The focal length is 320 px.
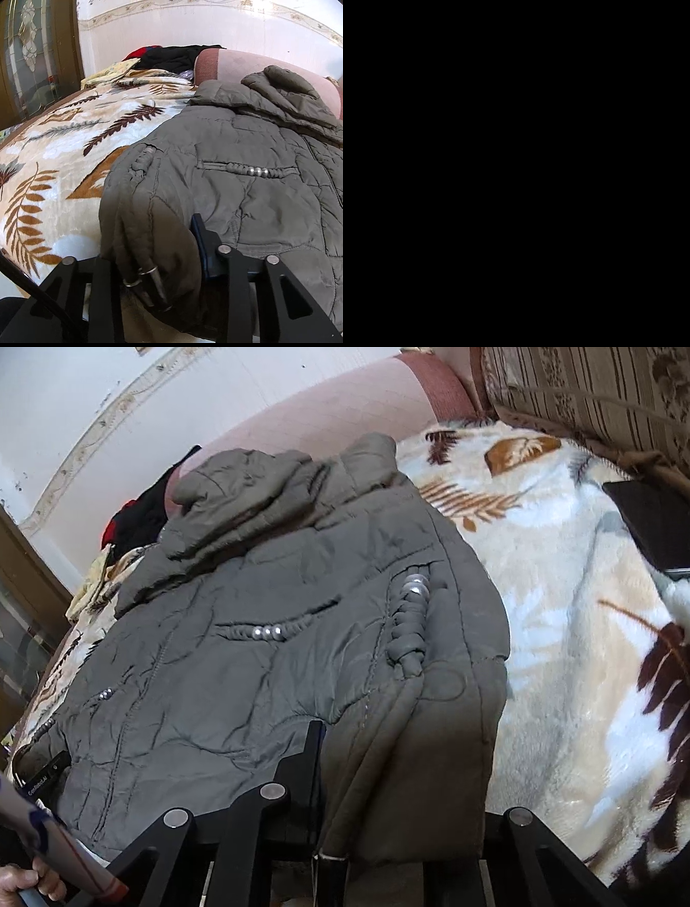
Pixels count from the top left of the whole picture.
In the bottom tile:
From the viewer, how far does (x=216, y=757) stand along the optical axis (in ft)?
0.48

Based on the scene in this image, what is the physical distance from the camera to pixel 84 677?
348 millimetres

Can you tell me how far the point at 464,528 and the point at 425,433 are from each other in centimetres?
42.5

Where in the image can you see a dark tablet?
(667, 529)

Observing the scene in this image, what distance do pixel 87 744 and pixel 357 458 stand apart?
45.1cm

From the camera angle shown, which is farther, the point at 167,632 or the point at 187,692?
the point at 167,632

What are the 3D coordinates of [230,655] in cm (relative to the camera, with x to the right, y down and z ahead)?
(-7.9, 2.0, 20.8)

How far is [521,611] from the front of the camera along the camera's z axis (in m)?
0.16

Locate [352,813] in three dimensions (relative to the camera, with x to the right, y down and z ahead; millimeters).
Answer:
(2, 42, 62)

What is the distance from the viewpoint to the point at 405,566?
18.5cm

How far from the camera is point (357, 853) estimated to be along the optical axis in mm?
58

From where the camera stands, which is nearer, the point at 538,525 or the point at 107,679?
the point at 538,525

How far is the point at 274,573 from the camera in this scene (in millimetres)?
278

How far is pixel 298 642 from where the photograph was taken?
0.19 meters

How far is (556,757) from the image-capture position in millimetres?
99

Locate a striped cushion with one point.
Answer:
(605,360)

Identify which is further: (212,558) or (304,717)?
(212,558)

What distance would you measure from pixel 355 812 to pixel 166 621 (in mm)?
341

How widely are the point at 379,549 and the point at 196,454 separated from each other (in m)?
0.76
